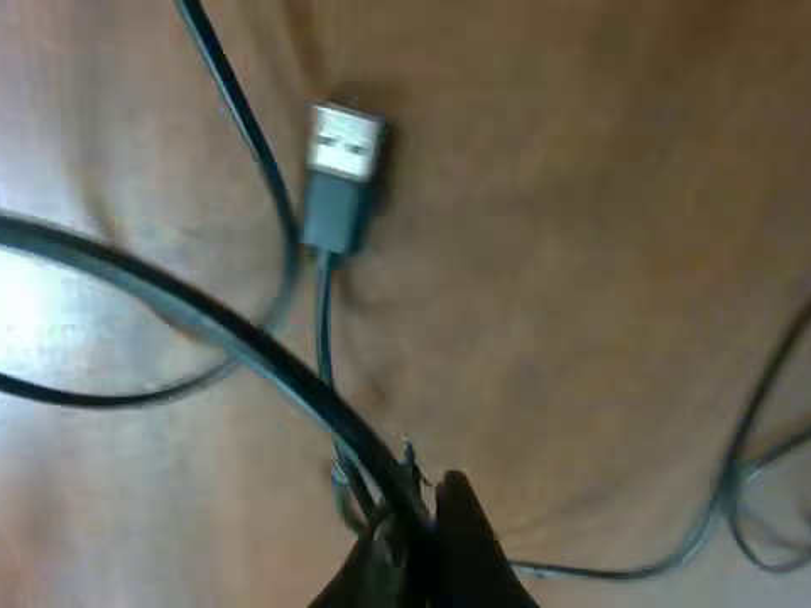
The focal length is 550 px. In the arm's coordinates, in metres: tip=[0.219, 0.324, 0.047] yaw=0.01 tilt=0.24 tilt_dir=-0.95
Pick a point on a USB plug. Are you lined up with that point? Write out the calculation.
USB plug: at (342, 161)
Going straight down, the gripper lands at: (405, 295)
Error right in the picture ~ -0.013 m
Error up in the picture ~ 0.039 m
Picture right, in the arm's axes = (cos(yaw), sin(yaw)) = (cos(0.01), sin(0.01)) = (1.000, 0.010)
Picture up, in the arm's axes = (-sin(yaw), cos(yaw)) = (-0.010, 1.000)
Move = error right * picture right + error up * picture up = -0.013 * (1.000, 0.010) + 0.039 * (-0.010, 1.000) = (-0.013, 0.039) m
Goal = tip + move = (0.219, 0.324) + (-0.013, 0.039) = (0.206, 0.363) m
Distance to move = sqrt((-0.013)**2 + 0.039**2) = 0.041 m
Lined up (within 0.02 m)? 0.041 >= 0.02, so no
